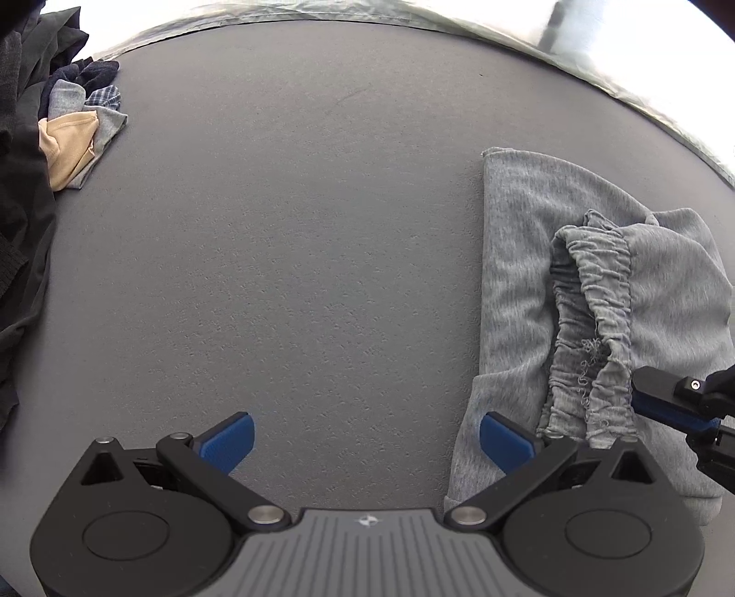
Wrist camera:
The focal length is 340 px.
Question: Which would the camera see as farther away: the point at (453, 58) or the point at (347, 301)?
(A) the point at (453, 58) (B) the point at (347, 301)
Answer: (A) the point at (453, 58)

Question: How much distance separates the camera from the point at (85, 375)?
(A) 7.5 cm (B) 16.3 cm
Answer: (B) 16.3 cm

Question: Distance of the point at (356, 435) from camera < 37 cm?
(A) No (B) Yes
Answer: (B) Yes

Question: Tell me the distance from the camera to the point at (378, 287).
(A) 8.9 cm (B) 17.9 cm
Answer: (B) 17.9 cm

Question: Distance of the point at (295, 243) from the lens?
(A) 12.4 cm (B) 18.5 cm
Answer: (B) 18.5 cm

